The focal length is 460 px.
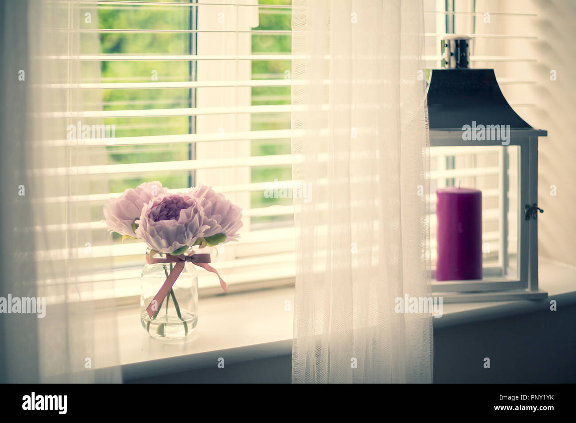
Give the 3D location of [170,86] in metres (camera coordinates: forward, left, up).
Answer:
(0.91, 0.23, 0.25)

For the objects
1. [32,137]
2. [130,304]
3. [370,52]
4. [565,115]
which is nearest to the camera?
[32,137]

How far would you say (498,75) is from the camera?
1.25 metres

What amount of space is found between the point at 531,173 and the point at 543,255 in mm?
434

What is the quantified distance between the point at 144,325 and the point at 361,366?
40 cm

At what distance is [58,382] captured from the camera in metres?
0.69

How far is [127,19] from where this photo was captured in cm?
95

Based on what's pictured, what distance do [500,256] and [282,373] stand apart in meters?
0.53

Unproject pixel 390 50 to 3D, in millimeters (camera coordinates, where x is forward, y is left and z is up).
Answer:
(797, -177, 279)

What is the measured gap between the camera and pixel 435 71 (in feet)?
3.09

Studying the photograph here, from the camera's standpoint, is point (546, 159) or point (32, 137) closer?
point (32, 137)

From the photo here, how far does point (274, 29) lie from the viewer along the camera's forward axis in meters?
1.07

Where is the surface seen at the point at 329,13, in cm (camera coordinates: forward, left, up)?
(79, -7, 34)

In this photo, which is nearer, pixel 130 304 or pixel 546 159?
pixel 130 304

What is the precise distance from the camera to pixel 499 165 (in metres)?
0.98

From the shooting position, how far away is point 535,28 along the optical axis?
1172 mm

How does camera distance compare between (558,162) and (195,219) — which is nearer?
(195,219)

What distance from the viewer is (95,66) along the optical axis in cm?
69

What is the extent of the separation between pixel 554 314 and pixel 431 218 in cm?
35

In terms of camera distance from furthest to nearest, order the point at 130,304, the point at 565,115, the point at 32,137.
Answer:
the point at 565,115
the point at 130,304
the point at 32,137

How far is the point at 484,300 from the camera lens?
97 centimetres

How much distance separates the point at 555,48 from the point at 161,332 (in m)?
1.14

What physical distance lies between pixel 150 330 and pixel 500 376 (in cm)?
75
